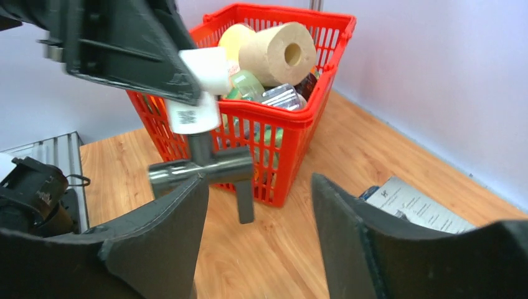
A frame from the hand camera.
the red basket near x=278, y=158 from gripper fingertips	10.3 inches
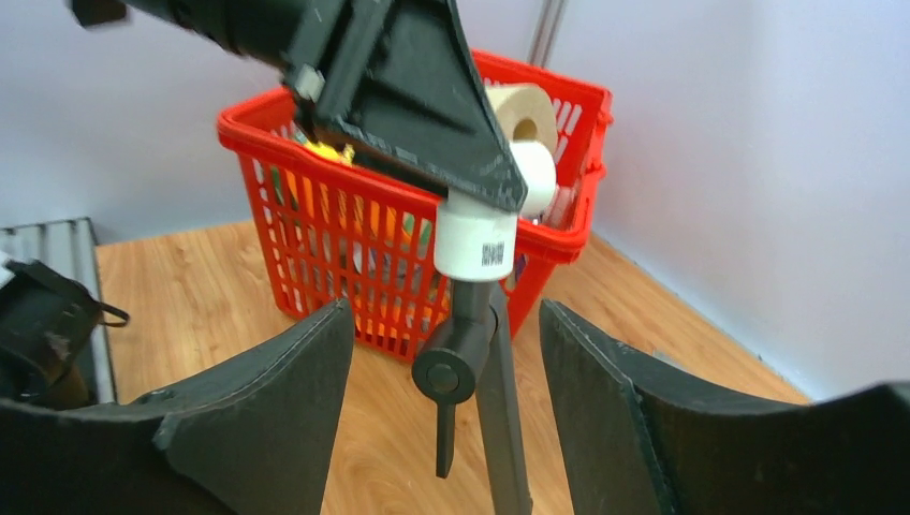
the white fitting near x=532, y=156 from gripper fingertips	3.5 inches
